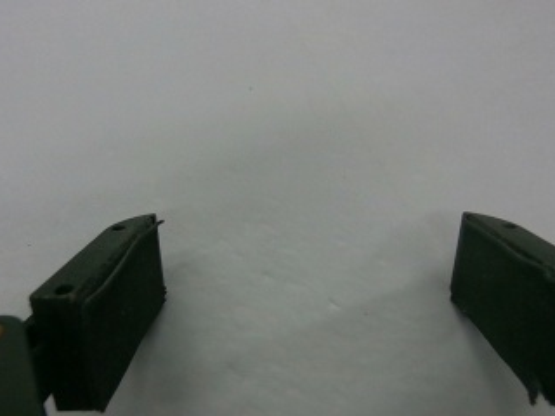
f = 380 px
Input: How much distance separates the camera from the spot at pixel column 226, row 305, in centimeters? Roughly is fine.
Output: Approximately 10 centimeters.
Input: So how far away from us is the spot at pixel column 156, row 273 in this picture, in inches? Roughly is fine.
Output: Maybe 3 inches.
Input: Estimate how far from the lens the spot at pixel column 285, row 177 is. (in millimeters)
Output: Estimated at 120 millimeters.
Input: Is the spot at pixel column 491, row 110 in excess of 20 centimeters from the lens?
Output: No
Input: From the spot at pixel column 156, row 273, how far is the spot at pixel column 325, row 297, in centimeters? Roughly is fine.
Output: I'd say 4 centimeters.
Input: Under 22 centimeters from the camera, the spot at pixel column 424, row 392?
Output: Yes
